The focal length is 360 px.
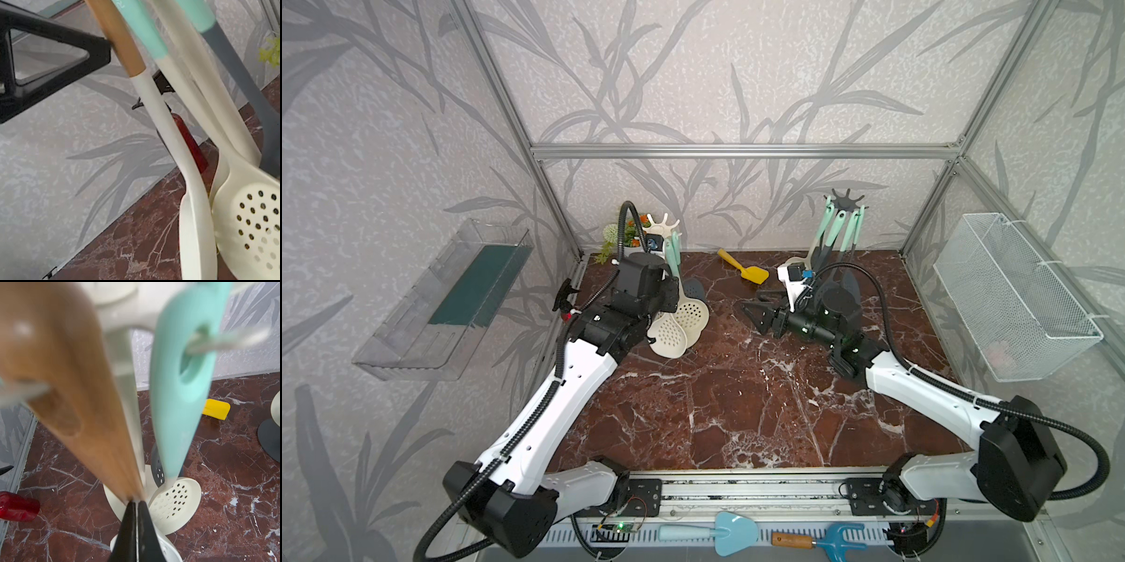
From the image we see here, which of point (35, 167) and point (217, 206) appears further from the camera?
point (35, 167)

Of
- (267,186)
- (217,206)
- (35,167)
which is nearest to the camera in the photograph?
(267,186)

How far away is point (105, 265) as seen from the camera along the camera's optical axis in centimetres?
61.7

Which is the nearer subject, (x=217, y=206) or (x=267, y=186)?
(x=267, y=186)

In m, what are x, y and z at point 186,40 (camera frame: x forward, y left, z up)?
(0.247, -0.034, 0.065)

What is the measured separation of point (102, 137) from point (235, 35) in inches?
13.48

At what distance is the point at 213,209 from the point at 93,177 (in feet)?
1.523

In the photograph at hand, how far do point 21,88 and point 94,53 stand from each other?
47mm

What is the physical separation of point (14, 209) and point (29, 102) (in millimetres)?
523

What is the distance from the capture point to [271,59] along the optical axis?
0.587 meters

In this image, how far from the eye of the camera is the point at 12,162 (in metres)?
0.698

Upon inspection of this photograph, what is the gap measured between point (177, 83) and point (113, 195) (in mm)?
545

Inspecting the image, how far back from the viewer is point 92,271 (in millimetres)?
624

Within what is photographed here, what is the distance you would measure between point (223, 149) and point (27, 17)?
0.513 feet

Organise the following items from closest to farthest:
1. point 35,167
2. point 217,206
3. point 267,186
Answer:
1. point 267,186
2. point 217,206
3. point 35,167

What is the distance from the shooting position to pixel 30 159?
0.706 metres

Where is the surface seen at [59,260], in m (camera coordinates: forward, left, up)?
(0.776, 0.142, -0.210)

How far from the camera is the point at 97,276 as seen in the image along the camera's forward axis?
0.609 m

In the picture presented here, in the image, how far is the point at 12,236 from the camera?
73.6cm

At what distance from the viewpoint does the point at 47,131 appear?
700 millimetres

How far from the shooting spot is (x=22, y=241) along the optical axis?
74.5 centimetres

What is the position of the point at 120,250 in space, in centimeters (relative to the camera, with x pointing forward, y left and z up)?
(62.1, 2.3, -16.2)
